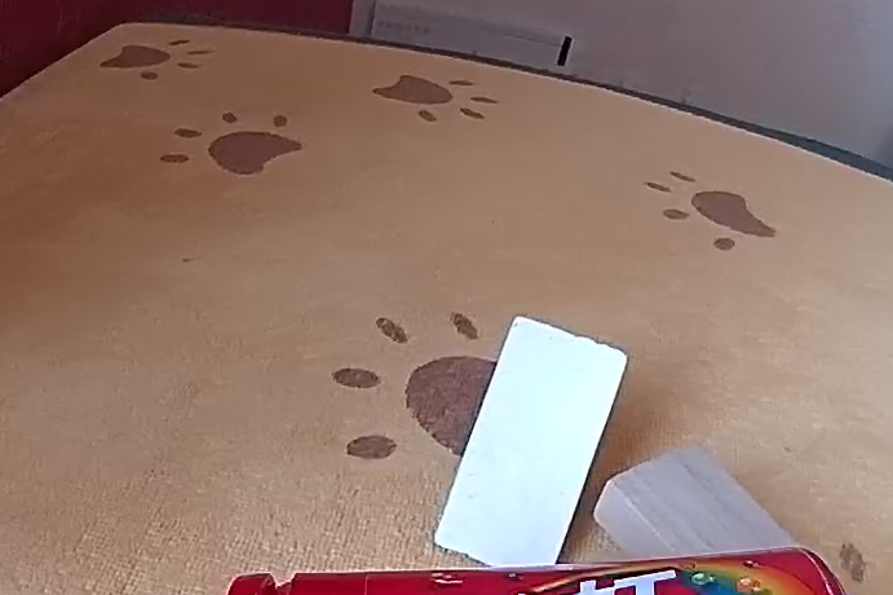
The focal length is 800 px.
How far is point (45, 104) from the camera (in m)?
0.317
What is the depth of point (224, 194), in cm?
28.2
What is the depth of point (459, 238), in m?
0.291
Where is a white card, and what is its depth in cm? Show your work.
Location: (555, 383)
Edge pixels: (473, 428), (590, 471)
Span in the image = √((590 − 473)² + (471 − 428)²) = 125 px
Actual span ≈ 2.9 cm
Distance = focal length × actual span ÷ span in the image = 800 × 2.9 ÷ 125 = 18.6 cm
